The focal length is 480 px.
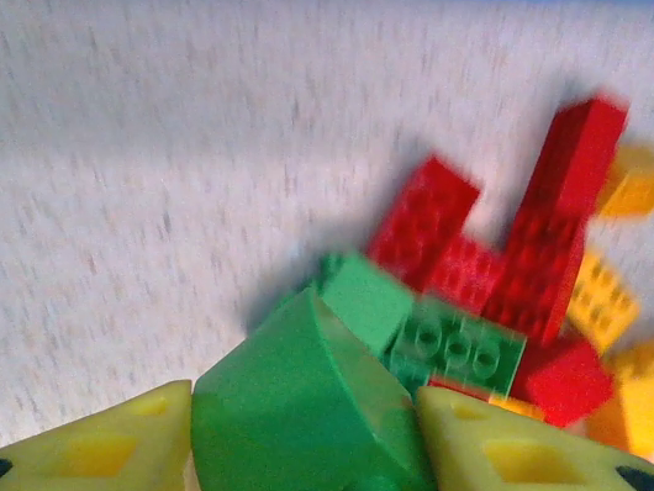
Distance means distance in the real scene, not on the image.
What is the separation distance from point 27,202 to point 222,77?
112 millimetres

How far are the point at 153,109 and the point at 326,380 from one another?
0.197m

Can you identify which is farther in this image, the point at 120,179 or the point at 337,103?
the point at 337,103

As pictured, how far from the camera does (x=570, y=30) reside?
0.272 meters

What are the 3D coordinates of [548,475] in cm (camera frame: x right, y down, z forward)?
(3.1, 3.3, 7.0)

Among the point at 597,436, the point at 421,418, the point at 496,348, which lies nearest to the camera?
the point at 421,418

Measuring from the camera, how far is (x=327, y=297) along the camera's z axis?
21.4 centimetres

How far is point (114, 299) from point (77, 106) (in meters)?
0.095

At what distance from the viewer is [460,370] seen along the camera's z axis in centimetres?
23.8

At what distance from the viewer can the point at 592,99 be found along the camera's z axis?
9.50 inches

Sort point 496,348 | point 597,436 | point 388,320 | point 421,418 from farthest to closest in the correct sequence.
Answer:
point 597,436, point 496,348, point 388,320, point 421,418

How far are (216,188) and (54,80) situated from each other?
9.2 cm

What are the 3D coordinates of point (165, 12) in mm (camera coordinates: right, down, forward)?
(-80, -116, 232)

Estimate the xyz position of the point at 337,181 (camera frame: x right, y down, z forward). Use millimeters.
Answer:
(5, -33, 247)

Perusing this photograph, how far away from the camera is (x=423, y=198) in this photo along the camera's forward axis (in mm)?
235

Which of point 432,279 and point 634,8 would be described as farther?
point 634,8

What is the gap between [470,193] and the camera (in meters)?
0.237

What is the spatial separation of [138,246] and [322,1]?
156 mm

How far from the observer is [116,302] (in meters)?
0.227

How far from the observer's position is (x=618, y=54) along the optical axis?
0.911 feet

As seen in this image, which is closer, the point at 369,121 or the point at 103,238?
the point at 103,238

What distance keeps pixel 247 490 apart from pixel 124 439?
21 millimetres

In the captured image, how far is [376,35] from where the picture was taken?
0.251 meters
